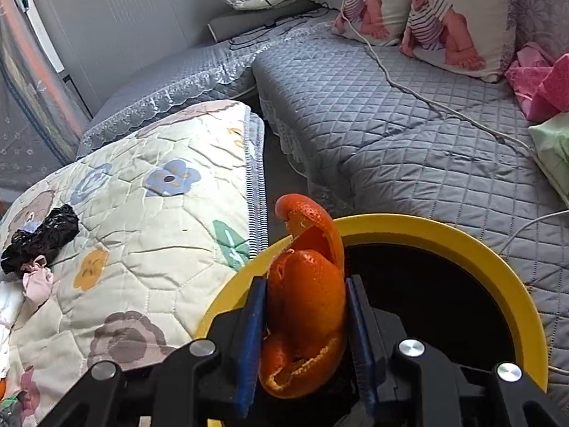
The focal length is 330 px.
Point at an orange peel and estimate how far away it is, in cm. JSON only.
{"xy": [308, 293], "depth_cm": 10.2}
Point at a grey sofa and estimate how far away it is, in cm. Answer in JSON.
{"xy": [389, 120], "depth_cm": 61.5}
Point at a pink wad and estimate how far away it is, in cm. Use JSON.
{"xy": [39, 284], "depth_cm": 30.6}
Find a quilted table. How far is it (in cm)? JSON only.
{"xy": [146, 228], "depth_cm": 33.4}
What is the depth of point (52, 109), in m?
1.53
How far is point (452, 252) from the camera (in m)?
0.25
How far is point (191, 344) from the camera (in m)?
0.08
